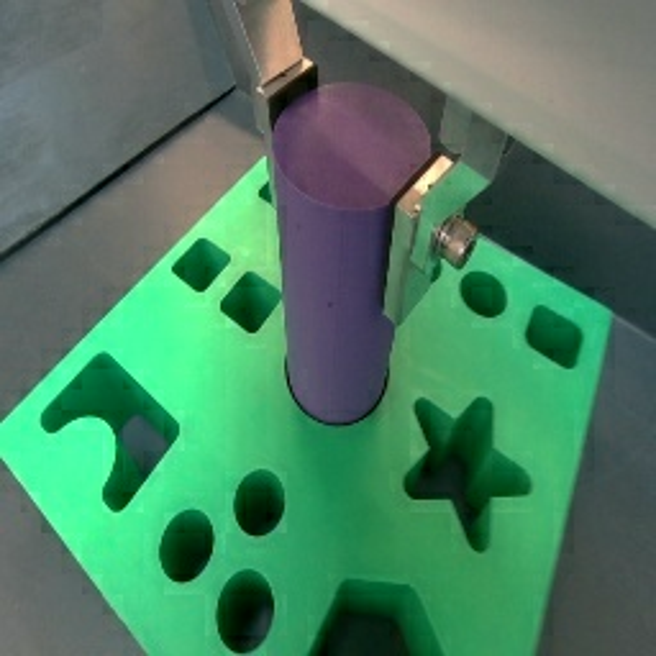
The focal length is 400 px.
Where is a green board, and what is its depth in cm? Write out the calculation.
Pixel: (172, 452)
Edges: (53, 372), (570, 492)
Apparent span = sqrt((570 - 53)**2 + (492 - 372)**2) = 531 px
Real span ~ 24.3 cm
Distance = focal length * real span / apparent span = 400 * 24.3 / 531 = 18.3 cm
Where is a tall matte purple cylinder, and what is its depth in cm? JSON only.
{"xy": [342, 155], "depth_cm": 11.9}
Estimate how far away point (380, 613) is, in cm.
18.4
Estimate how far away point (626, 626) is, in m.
0.187
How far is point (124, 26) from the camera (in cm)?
37.0
